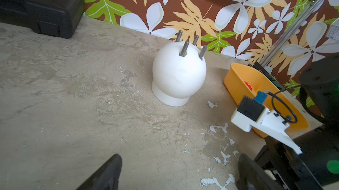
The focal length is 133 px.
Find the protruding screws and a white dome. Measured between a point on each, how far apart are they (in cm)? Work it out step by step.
Protruding screws: pixel (186, 46), depth ≈ 24.0 cm
White dome: pixel (177, 73), depth ≈ 24.1 cm
Offset in the image plane ≈ 4.9 cm
Depth offset = 24.1 − 24.0 = 0.1 cm
Total distance = √(offset in the image plane² + depth offset²) = √(4.9² + 0.1²) = 4.9 cm
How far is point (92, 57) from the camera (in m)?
0.306
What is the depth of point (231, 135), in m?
0.305
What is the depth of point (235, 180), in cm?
23.5
